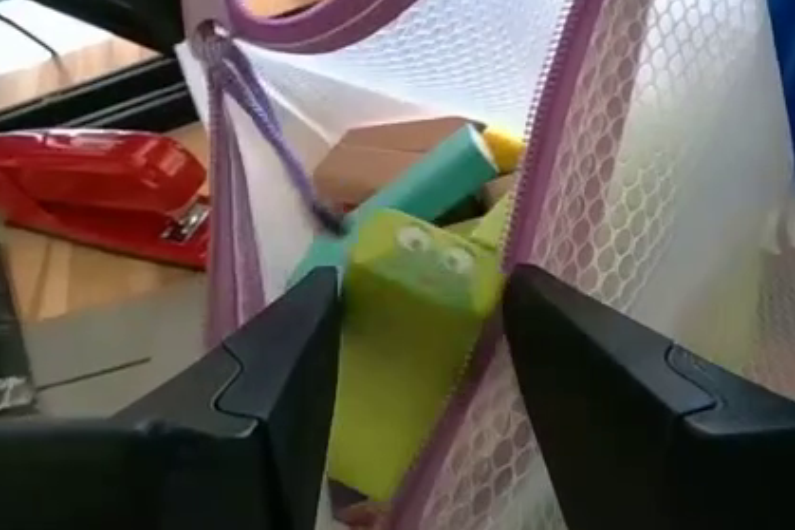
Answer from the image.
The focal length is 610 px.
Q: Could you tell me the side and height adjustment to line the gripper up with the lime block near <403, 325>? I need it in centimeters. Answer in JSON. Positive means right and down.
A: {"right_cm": -0.5, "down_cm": 0.2}
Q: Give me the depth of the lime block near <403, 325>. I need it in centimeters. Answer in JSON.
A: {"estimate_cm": 10.4}
